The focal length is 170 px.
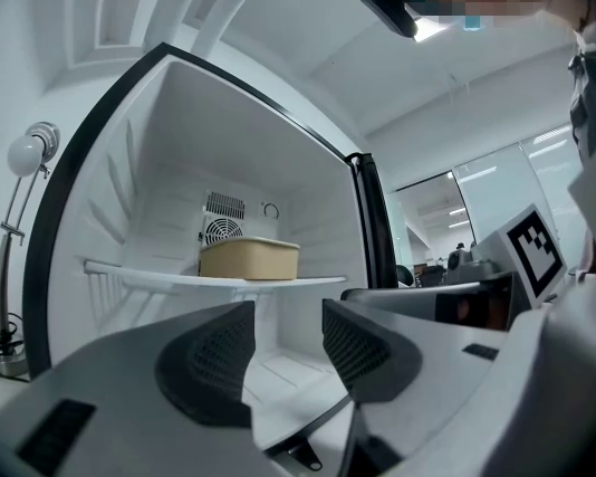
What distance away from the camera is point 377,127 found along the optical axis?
236.7cm

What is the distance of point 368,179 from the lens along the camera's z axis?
33.8cm

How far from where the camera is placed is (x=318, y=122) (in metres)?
1.24

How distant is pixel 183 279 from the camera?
0.13 metres

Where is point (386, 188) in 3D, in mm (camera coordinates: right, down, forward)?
(1257, -683, 2168)

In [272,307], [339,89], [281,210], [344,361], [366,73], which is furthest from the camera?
[339,89]

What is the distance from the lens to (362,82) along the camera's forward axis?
5.323ft

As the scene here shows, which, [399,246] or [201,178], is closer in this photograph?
[201,178]

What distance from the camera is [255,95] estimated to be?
0.598 ft

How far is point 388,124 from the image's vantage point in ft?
7.76

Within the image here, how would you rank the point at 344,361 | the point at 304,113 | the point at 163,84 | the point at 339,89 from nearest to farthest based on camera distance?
the point at 344,361 → the point at 163,84 → the point at 304,113 → the point at 339,89

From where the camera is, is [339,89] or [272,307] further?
[339,89]

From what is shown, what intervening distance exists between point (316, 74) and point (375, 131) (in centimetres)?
153.8

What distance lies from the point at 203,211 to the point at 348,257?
307mm

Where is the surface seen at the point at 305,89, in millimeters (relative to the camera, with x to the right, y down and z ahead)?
(112, -1680, 1495)

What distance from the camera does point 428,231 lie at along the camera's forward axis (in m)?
4.46

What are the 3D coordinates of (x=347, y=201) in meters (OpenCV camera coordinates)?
(0.105, -0.076, 0.342)

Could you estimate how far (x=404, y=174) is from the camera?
2.27 meters

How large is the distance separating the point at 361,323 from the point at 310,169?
13.22 inches

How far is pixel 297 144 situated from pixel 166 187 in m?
0.27

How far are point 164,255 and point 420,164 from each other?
299.9 cm

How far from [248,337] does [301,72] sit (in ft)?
7.58

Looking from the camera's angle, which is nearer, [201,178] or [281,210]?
[201,178]
